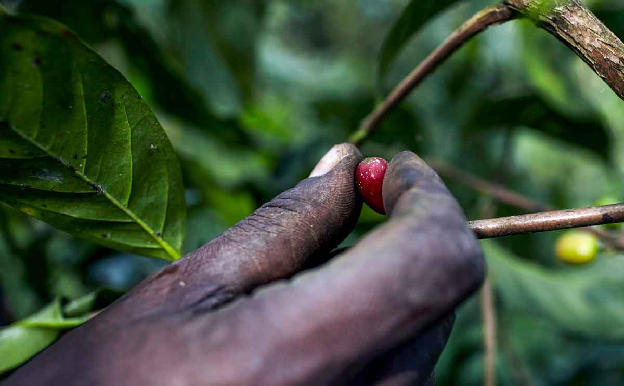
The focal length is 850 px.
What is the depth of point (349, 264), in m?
0.18
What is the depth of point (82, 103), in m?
0.21
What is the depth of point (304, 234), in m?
0.21
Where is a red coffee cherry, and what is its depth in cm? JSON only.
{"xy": [372, 182], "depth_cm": 22.0}
